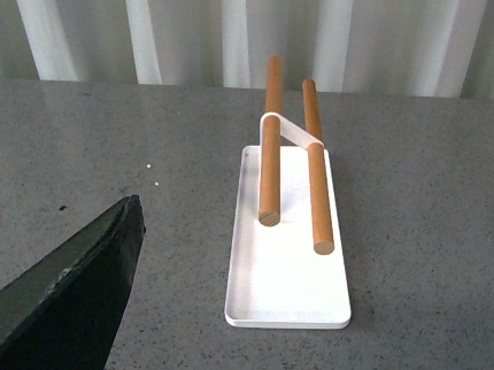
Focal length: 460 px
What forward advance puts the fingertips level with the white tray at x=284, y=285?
About 20.2 cm, forward only.
